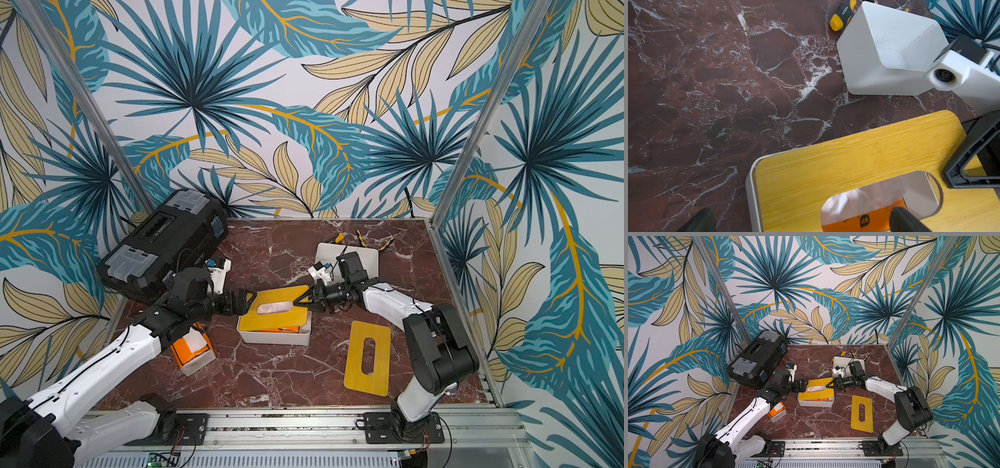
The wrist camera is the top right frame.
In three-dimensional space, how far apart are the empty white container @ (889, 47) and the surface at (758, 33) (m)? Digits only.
0.318
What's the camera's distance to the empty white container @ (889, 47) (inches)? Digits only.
18.1
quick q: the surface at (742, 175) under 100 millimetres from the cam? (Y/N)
N.
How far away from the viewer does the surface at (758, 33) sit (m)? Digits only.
0.322
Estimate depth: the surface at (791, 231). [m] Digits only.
0.153
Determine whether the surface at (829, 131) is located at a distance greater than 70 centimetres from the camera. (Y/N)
N.
